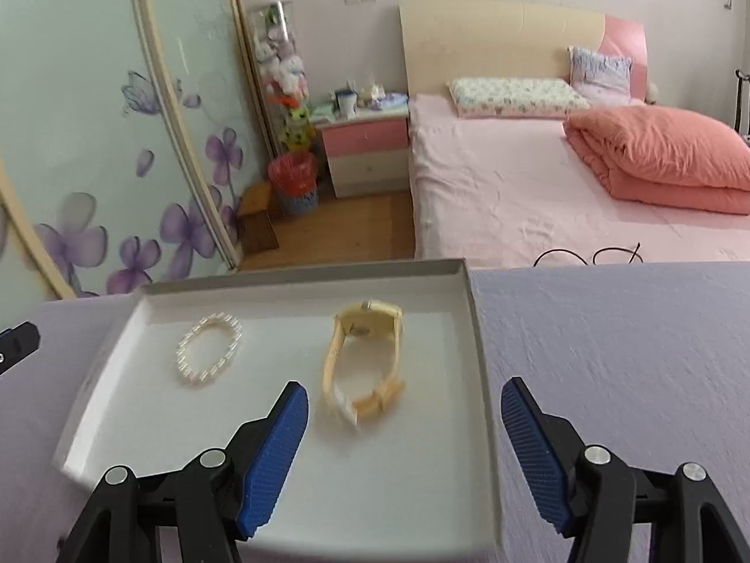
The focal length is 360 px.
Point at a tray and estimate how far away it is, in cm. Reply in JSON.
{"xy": [407, 486], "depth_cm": 18.4}
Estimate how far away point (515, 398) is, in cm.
10.0
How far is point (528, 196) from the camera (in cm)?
96.9
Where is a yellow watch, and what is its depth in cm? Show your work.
Position in the image: (372, 318)
Edge pixels: (360, 302), (364, 419)
Span in the image = sqrt((364 - 360)**2 + (419 - 302)**2) = 117 px
True span ~ 7.7 cm
Distance = focal length * true span / span in the image = 360 * 7.7 / 117 = 23.7 cm
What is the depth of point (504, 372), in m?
0.24
